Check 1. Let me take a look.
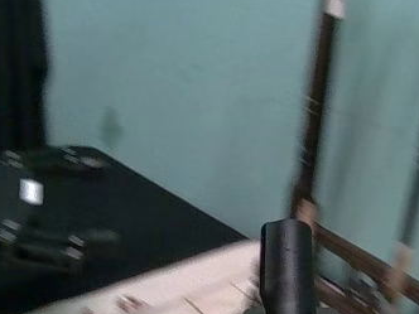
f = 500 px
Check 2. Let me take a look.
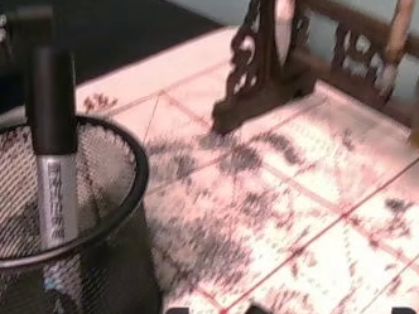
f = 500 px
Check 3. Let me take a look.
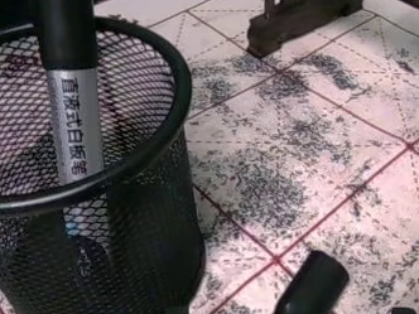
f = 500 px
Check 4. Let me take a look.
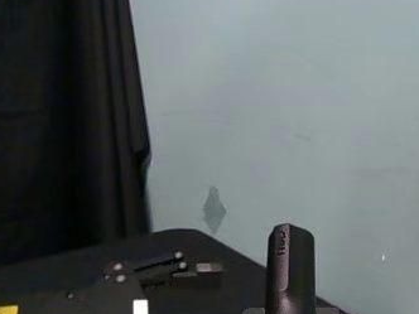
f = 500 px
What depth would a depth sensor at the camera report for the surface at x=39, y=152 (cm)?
91.6 cm
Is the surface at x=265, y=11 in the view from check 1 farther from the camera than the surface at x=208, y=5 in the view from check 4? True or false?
false
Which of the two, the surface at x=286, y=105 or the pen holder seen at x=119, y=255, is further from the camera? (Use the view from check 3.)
the surface at x=286, y=105
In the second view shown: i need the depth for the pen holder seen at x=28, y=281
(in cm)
18.5 cm
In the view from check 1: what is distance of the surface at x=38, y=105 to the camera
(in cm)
98.3 cm
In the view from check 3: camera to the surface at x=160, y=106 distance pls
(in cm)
19.5 cm
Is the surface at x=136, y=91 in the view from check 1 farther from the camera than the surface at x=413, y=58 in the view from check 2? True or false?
true
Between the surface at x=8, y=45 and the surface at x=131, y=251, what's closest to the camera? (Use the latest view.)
the surface at x=131, y=251
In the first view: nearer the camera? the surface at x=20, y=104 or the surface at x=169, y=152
the surface at x=169, y=152
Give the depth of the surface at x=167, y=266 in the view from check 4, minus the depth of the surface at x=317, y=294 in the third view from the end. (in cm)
7.0 cm
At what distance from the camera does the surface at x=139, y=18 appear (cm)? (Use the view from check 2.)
55.1 cm
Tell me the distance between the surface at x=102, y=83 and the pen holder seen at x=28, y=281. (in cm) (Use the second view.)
28.4 cm
